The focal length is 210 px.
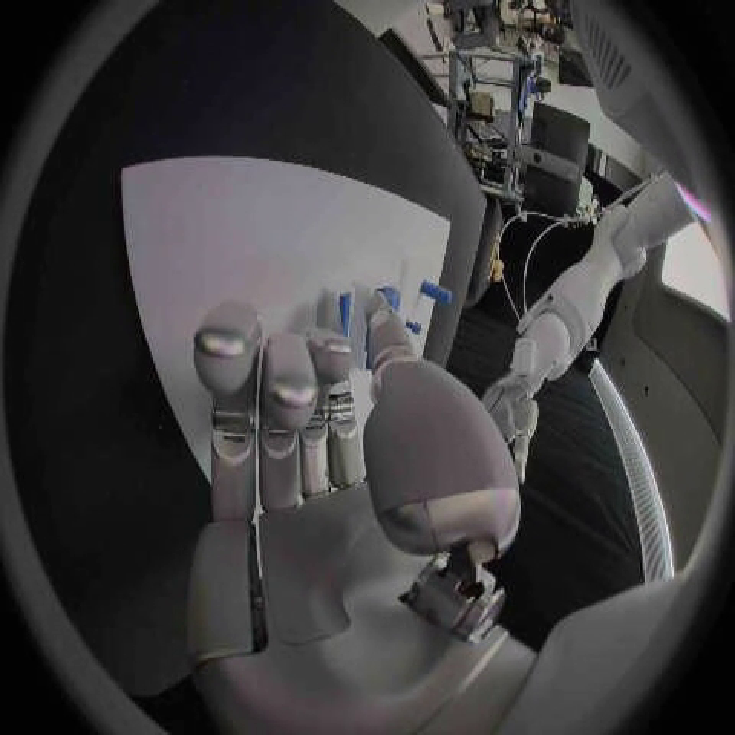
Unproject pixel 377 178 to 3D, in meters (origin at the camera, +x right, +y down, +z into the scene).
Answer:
(0.013, -0.124, 0.142)

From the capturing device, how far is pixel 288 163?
0.087m

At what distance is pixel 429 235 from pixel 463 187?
0.553ft

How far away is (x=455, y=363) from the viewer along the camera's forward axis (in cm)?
153.9

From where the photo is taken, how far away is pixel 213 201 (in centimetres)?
6.7

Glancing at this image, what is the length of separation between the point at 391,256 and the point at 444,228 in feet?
0.533

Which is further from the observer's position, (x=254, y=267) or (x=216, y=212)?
(x=254, y=267)

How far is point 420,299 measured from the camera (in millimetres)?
290

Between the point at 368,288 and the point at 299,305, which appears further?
the point at 368,288

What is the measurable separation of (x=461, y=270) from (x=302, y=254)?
1.581ft

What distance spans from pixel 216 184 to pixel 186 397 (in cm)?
8.7

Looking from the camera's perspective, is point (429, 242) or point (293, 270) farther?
point (429, 242)

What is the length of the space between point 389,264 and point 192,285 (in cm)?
17.0

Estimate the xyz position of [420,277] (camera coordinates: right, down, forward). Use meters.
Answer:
(0.079, -0.096, 0.263)

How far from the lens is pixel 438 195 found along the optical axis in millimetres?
235

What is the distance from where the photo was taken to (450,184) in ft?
0.835

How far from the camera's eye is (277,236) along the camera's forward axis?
0.329ft

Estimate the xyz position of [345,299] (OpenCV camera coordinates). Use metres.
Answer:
(-0.013, -0.041, 0.152)

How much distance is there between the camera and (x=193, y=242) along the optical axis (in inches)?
2.64

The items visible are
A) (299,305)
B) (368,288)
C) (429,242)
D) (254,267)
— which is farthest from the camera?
(429,242)

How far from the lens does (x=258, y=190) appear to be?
0.081m

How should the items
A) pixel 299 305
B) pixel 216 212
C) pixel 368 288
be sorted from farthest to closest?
pixel 368 288
pixel 299 305
pixel 216 212

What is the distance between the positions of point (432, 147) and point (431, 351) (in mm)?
359
